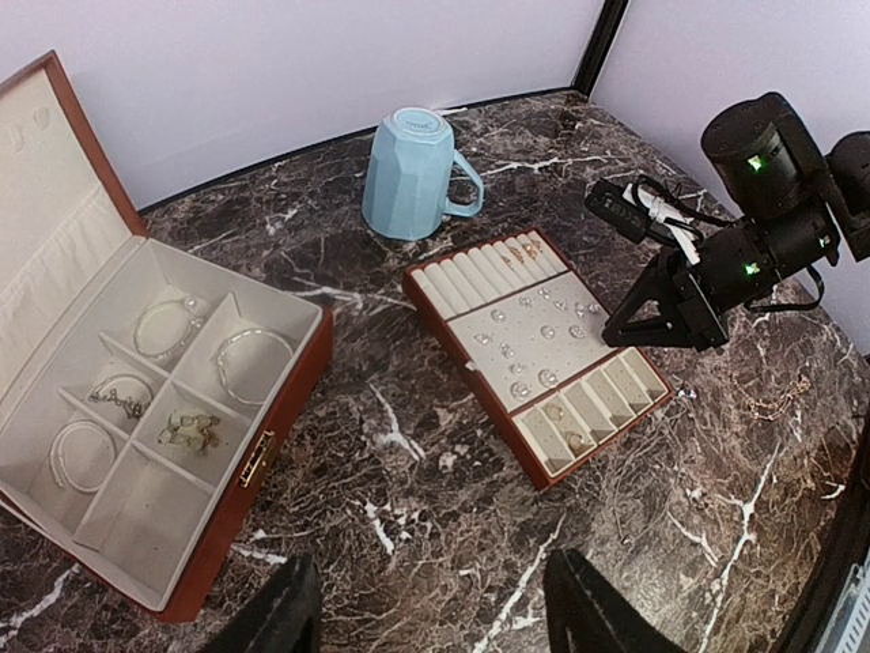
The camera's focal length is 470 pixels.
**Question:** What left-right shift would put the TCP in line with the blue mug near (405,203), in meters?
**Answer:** Maybe 0.021 meters to the left.

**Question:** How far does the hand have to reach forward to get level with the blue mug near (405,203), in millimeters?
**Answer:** It's 360 millimeters.

